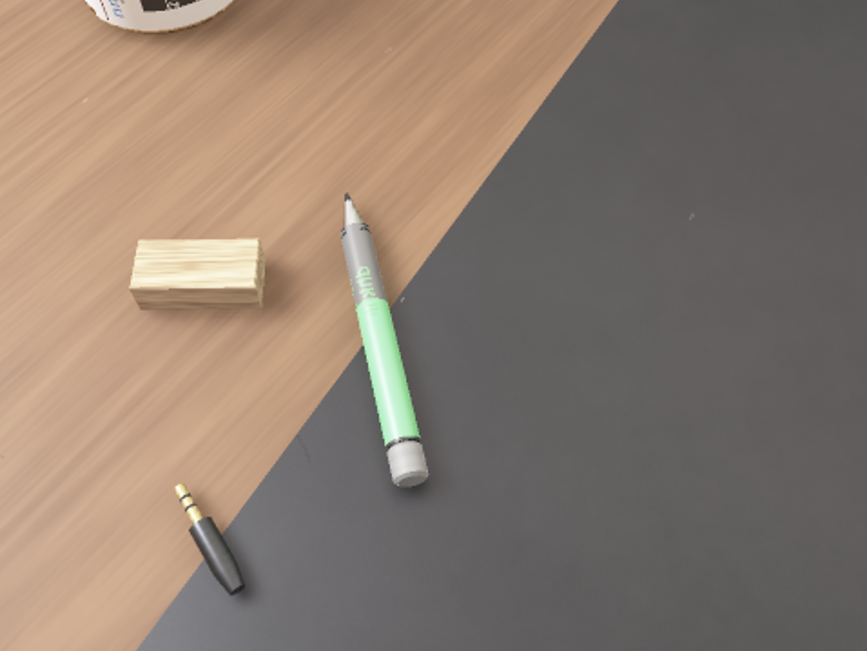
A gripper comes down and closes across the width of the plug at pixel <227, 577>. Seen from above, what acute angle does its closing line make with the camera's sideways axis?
38°.
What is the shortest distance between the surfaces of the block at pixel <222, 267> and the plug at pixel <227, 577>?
6.3 cm.
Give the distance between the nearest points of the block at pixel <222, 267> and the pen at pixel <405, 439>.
2.7 cm.
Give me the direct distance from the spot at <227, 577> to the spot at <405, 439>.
6.2 cm.
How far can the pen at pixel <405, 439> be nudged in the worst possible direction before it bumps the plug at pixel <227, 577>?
4.9 cm.
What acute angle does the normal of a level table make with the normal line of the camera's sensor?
31°.
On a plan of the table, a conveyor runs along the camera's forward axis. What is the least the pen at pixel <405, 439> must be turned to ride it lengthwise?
16°.
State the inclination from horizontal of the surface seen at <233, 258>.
0°.
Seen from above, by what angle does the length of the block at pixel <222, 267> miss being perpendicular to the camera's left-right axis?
86°.
